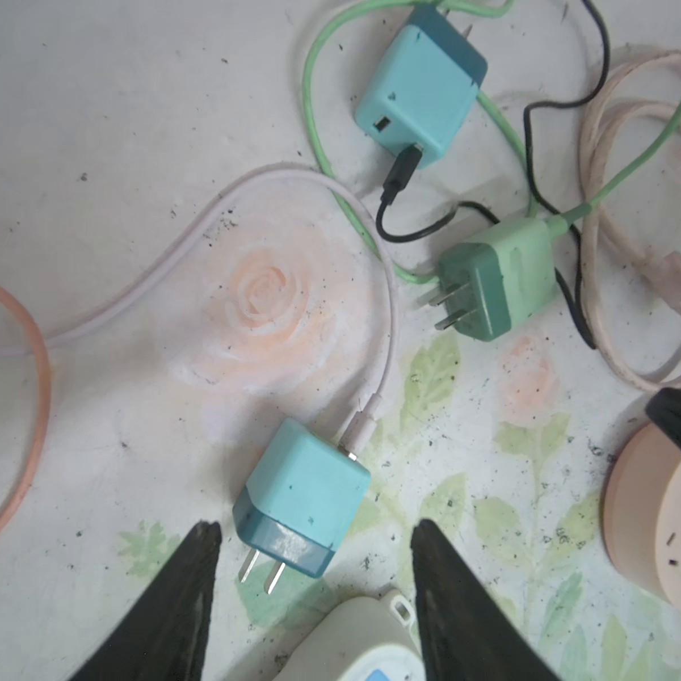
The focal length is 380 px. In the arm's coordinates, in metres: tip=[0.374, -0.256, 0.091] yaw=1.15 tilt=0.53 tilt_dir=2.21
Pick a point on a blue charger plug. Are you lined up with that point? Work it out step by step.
Blue charger plug: at (305, 488)
Where the gripper would land: (272, 465)
Error right in the picture ≈ 0.013 m
Error up in the picture ≈ -0.009 m
Picture right, in the arm's axes = (cos(yaw), sin(yaw)) = (cos(1.15), sin(1.15)) = (0.408, 0.913)
Picture up, in the arm's axes = (-sin(yaw), cos(yaw)) = (-0.913, 0.408)
Move = error right × picture right + error up × picture up = 0.013 × (0.408, 0.913) + (-0.009) × (-0.913, 0.408) = (0.014, 0.008) m
Goal = tip + move = (0.374, -0.256) + (0.014, 0.008) = (0.388, -0.248) m
Length of the move = √(0.014² + 0.008²) = 0.016 m
Lined up (within 0.02 m)? 0.016 < 0.02, so yes
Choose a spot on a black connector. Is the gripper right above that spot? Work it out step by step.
Black connector: at (407, 162)
Where the gripper would land: (272, 465)
Error right in the picture ≈ 0.061 m
Error up in the picture ≈ 0.117 m
Picture right, in the arm's axes = (cos(yaw), sin(yaw)) = (cos(1.15), sin(1.15)) = (0.408, 0.913)
Picture up, in the arm's axes = (-sin(yaw), cos(yaw)) = (-0.913, 0.408)
Move = error right × picture right + error up × picture up = 0.061 × (0.408, 0.913) + 0.117 × (-0.913, 0.408) = (-0.082, 0.103) m
Goal = tip + move = (0.374, -0.256) + (-0.082, 0.103) = (0.292, -0.153) m
Length of the move = √((-0.082)² + 0.103²) = 0.132 m
Lined up (within 0.02 m)? 0.132 ≥ 0.02, so no
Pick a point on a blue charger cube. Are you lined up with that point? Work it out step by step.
Blue charger cube: at (429, 74)
Where the gripper would land: (272, 465)
Error right in the picture ≈ 0.065 m
Error up in the picture ≈ 0.148 m
Picture right, in the arm's axes = (cos(yaw), sin(yaw)) = (cos(1.15), sin(1.15)) = (0.408, 0.913)
Picture up, in the arm's axes = (-sin(yaw), cos(yaw)) = (-0.913, 0.408)
Move = error right × picture right + error up × picture up = 0.065 × (0.408, 0.913) + 0.148 × (-0.913, 0.408) = (-0.109, 0.120) m
Goal = tip + move = (0.374, -0.256) + (-0.109, 0.120) = (0.265, -0.136) m
Length of the move = √((-0.109)² + 0.120²) = 0.162 m
Lined up (within 0.02 m)? 0.162 ≥ 0.02, so no
